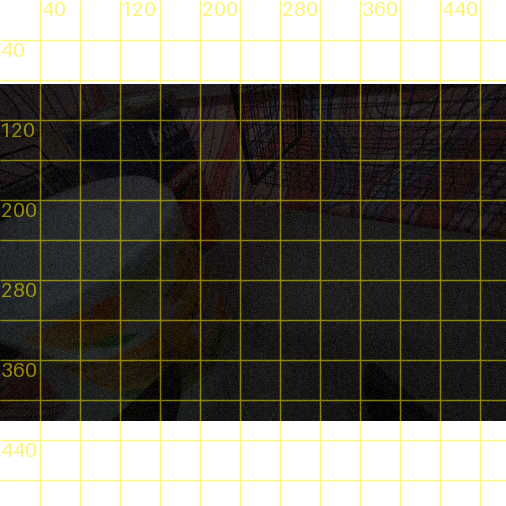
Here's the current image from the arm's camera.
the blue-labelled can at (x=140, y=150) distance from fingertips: 0.141 metres
